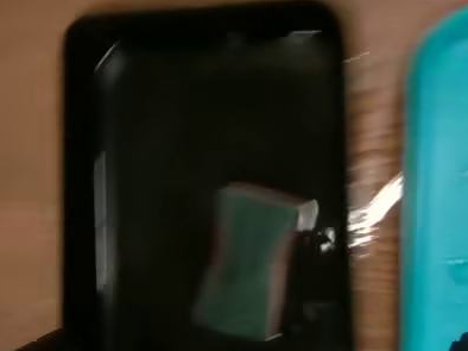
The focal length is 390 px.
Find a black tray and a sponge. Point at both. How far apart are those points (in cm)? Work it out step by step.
Black tray: pixel (158, 130), depth ≈ 27.9 cm
Sponge: pixel (246, 263), depth ≈ 25.9 cm
Offset in the image plane ≈ 11.4 cm
Depth offset = 27.9 - 25.9 = 2.0 cm
Total distance = √(offset in the image plane² + depth offset²) = √(11.4² + 2.0²) = 11.6 cm
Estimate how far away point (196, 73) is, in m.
0.278
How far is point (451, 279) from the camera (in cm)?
25.7
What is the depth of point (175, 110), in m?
0.279
